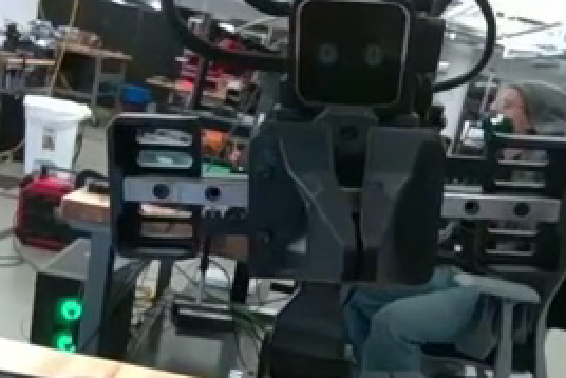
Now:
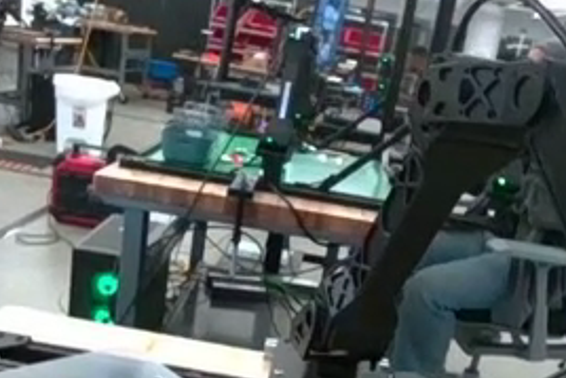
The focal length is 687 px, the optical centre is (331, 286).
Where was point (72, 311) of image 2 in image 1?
[34, 337]
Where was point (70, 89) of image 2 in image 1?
[41, 111]
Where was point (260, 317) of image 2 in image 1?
[226, 347]
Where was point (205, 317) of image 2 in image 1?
[170, 345]
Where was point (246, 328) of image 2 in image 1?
[211, 357]
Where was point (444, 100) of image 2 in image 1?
moved
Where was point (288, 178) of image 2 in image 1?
hidden
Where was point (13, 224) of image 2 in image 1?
out of view
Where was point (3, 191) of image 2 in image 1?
out of view
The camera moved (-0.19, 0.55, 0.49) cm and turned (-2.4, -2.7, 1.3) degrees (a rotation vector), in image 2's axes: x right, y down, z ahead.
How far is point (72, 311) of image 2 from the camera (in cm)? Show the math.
Same point in image 1: (34, 337)
Lens distortion: small
With the camera's turn undone = (34, 337) rotated by (2.4, 2.7, -1.3) degrees = (73, 314)
Parallax in y = 314 - 311 = 3 px, too small to triangulate
Depth ≈ 218.2 cm
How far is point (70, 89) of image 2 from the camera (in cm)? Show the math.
Same point in image 1: (41, 111)
Lens distortion: small
With the camera's turn undone = (41, 111) rotated by (2.4, 2.7, -1.3) degrees = (71, 90)
Parallax in x = 71 - 70 = 1 px, too small to triangulate
Depth ≈ 463.8 cm
